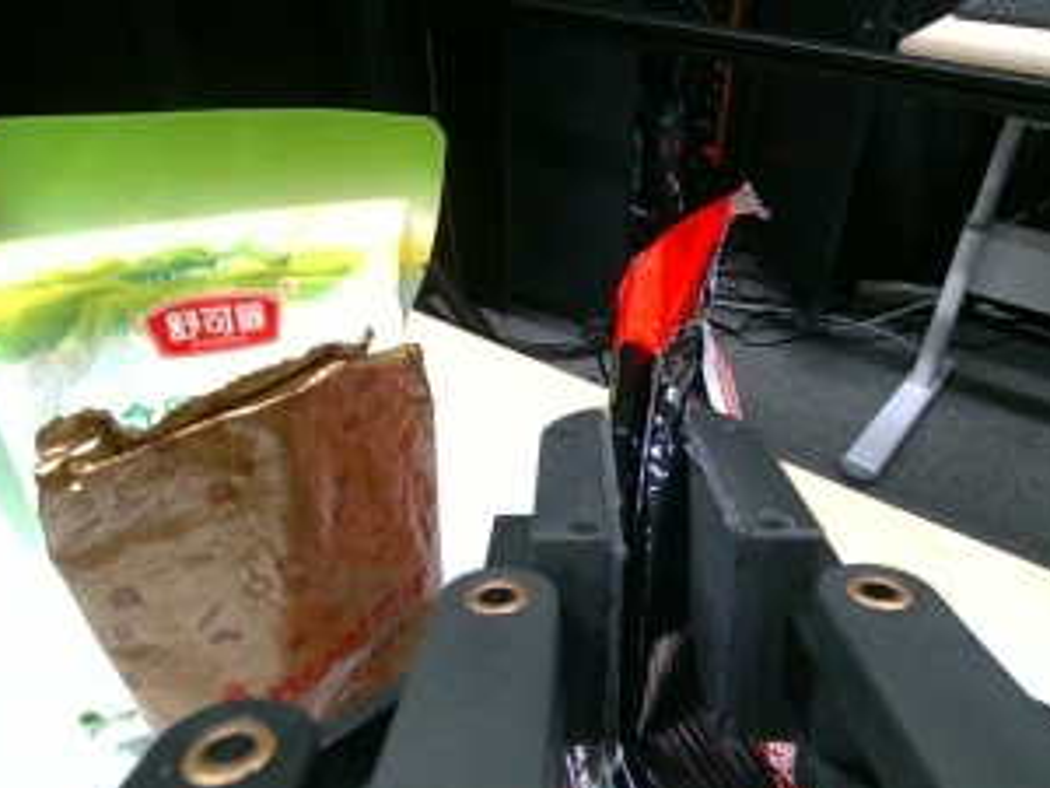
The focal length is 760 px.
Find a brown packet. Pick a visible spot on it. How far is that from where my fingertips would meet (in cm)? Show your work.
Where the fingertips would meet: at (639, 464), depth: about 11.2 cm
Brown packet: at (239, 520), depth: about 15.7 cm
Ahead = object depth - fingertip depth = 15.7 - 11.2 = 4.5 cm
Right of the fingertips: about -7.9 cm
Down from the fingertips: about 1.4 cm
Distance = sqrt(ahead^2 + right^2 + down^2) = sqrt(4.5^2 + (-7.9)^2 + 1.4^2) = 9.2 cm
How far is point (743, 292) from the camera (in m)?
2.00
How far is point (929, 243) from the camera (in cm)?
191.7
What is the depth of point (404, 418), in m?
0.19
